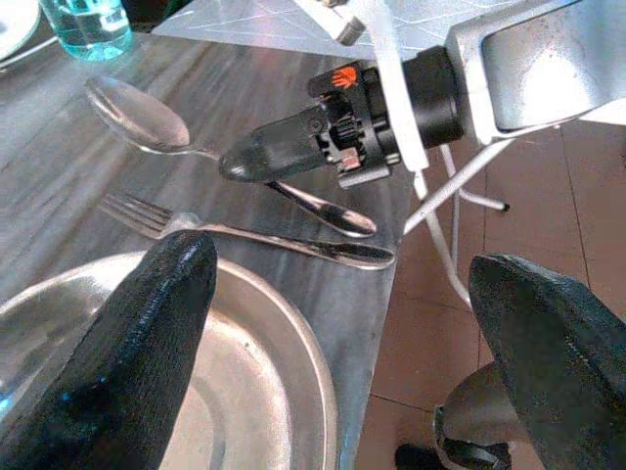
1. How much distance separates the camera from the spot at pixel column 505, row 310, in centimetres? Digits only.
8.8
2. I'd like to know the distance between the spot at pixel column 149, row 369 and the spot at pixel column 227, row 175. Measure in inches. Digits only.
7.2
